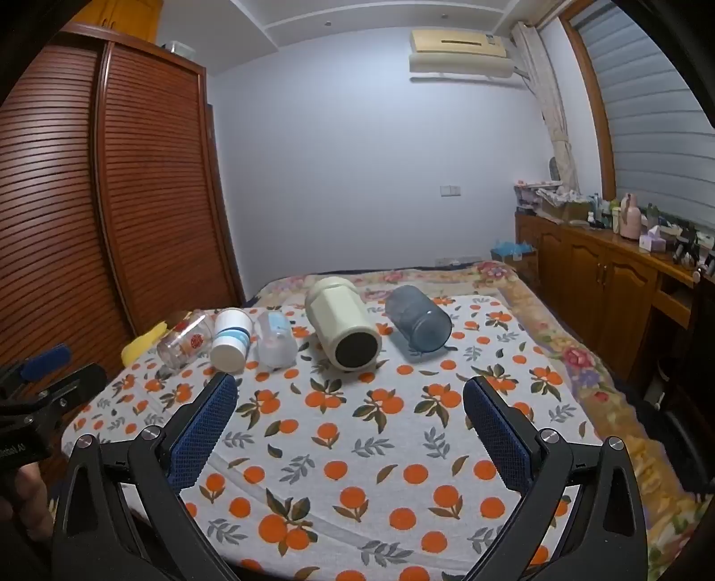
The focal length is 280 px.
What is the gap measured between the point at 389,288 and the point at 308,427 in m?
1.123

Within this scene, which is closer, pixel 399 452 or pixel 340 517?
pixel 340 517

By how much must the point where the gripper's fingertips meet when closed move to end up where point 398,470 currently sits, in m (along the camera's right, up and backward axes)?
(0.041, -0.115, -0.072)

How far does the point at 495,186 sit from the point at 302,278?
1.782 metres

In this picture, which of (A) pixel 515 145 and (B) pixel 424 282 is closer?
(B) pixel 424 282

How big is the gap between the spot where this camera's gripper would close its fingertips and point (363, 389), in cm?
19.8

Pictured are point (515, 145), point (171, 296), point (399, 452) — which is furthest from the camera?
point (515, 145)

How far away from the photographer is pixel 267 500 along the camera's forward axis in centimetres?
17.8

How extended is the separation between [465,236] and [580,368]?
181.9cm

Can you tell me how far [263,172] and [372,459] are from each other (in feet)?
8.020

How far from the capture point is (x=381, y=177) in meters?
2.099

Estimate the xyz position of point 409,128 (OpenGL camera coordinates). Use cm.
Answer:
(48.3, 136.3, -190.9)

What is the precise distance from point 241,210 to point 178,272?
1.490 metres

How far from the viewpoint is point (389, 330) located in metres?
0.432

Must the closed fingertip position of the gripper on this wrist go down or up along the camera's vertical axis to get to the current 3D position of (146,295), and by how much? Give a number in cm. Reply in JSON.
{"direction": "up", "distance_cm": 3.8}

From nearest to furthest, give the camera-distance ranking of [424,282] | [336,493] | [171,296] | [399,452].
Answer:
[336,493] → [399,452] → [171,296] → [424,282]

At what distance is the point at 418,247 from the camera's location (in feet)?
7.499

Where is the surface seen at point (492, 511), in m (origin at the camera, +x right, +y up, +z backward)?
(0.109, -0.166, -0.141)

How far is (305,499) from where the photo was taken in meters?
0.180

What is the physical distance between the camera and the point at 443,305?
1.625 ft

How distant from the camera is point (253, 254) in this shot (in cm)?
248.0

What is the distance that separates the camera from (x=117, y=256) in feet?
2.256

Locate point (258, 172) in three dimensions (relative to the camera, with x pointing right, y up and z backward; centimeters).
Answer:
(-81.6, 109.7, -217.7)

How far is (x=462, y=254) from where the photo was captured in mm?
2253

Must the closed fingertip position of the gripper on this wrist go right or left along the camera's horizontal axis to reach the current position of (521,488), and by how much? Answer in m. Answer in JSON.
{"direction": "right", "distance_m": 0.049}

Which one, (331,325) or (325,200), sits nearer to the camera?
(331,325)

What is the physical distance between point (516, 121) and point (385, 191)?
1.407 meters
